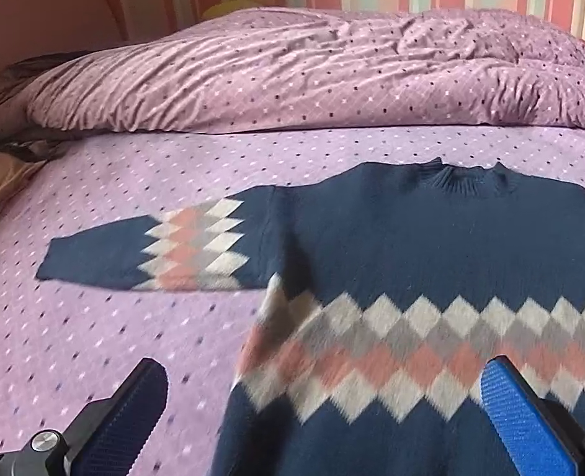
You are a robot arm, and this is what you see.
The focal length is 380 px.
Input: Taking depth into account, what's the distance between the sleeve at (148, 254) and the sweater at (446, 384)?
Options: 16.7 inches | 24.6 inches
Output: 16.7 inches
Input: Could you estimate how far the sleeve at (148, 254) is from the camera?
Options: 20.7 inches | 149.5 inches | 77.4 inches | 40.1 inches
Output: 20.7 inches
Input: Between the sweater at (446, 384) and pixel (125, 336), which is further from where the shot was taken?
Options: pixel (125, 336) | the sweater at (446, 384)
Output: pixel (125, 336)
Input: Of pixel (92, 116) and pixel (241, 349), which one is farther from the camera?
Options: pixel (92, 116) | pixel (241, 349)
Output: pixel (92, 116)
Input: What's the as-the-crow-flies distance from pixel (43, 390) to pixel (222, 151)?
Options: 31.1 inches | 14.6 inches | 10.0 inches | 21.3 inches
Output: 21.3 inches
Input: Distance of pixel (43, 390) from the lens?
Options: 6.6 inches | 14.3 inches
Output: 14.3 inches
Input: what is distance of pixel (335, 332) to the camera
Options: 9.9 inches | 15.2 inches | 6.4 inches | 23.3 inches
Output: 15.2 inches
